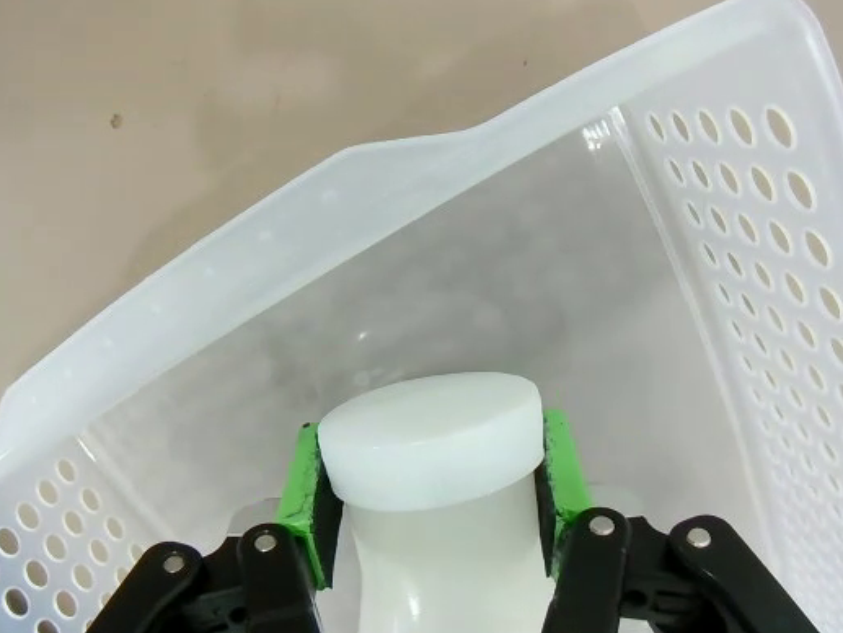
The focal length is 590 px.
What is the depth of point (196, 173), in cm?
14.1
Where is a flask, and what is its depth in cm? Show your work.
Location: (429, 424)
Edges: (352, 533), (537, 512)
Size in the image = sqrt((537 - 352)^2 + (533 - 512)^2) = 186 px
True size: about 4.3 cm
Distance = focal length * true size / size in the image = 590 * 4.3 / 186 = 13.6 cm
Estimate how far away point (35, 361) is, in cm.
15.5
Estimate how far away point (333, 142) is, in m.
0.141
